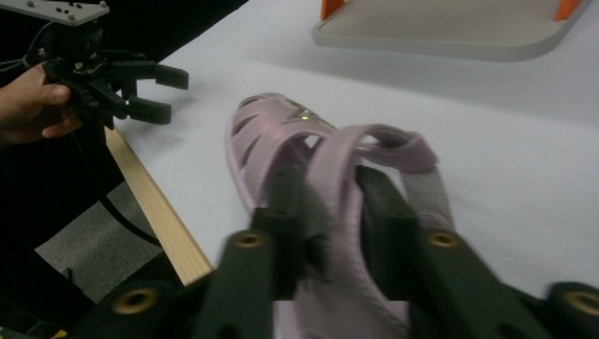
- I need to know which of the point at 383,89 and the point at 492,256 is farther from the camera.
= point at 383,89
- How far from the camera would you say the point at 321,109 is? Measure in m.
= 0.266
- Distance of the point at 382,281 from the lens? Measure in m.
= 0.076
